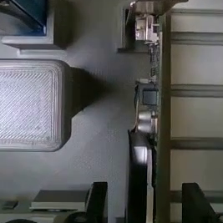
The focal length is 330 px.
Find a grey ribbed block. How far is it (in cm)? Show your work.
Location: (21, 105)
Edge pixels: (24, 58), (24, 150)
Apparent span = 150 - 58 = 92 px
Real span ≈ 2.8 cm
Depth = focal length * real span / apparent span = 330 * 2.8 / 92 = 10.0 cm
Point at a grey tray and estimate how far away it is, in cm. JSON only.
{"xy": [95, 111], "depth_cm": 23.8}
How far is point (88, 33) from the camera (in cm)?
24.1
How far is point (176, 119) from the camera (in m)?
0.24
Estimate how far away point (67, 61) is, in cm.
24.0
